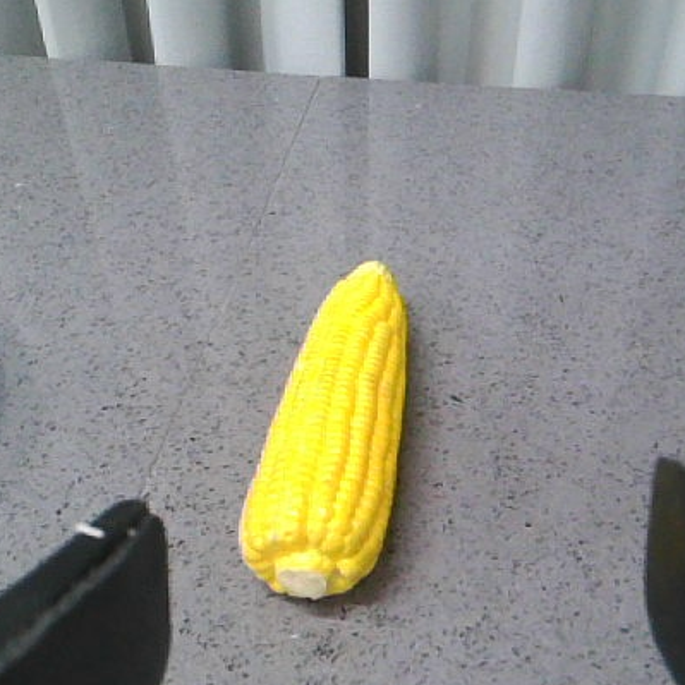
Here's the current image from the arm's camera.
Q: need width of the corn at pixel <316, 514>
A: roughly 48 millimeters
Q: What's the depth to the corn at pixel <316, 514>?
A: 279 millimeters, roughly.
